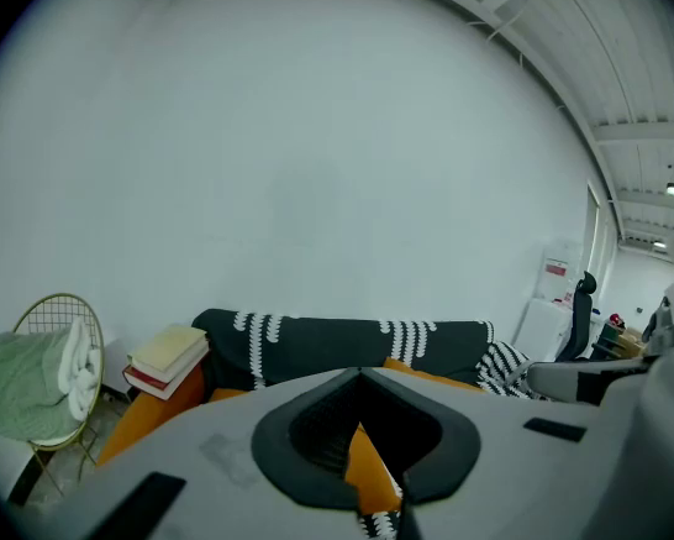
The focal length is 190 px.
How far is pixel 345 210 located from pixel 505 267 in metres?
1.012

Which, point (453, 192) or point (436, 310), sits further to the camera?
point (436, 310)

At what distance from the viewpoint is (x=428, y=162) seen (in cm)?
69.6

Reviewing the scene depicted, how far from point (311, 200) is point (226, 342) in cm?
62.4

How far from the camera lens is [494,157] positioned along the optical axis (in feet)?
2.381

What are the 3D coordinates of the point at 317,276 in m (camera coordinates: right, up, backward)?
(-0.075, -0.024, -0.730)

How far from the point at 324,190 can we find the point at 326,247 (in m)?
0.215

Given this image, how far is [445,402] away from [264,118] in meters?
0.883

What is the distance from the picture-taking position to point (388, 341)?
0.748 meters

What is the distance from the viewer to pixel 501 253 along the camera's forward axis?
84.3 cm

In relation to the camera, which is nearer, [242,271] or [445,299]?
[242,271]

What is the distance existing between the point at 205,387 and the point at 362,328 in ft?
2.265

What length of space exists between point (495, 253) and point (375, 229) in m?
0.742

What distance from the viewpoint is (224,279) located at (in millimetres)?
683

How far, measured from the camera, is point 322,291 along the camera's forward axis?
743 millimetres

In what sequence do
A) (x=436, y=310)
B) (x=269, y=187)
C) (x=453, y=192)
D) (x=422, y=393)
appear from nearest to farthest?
(x=422, y=393), (x=269, y=187), (x=453, y=192), (x=436, y=310)

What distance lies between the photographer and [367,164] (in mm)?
671

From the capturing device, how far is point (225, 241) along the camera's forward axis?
65.9cm

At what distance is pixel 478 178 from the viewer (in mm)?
738

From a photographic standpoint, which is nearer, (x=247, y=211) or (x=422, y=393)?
(x=422, y=393)

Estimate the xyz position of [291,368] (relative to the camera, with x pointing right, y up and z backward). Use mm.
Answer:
(-182, -385, -673)

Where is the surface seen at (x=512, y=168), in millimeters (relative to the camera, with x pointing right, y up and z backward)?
(1022, 621, -751)

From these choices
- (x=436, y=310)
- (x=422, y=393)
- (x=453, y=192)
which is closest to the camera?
(x=422, y=393)
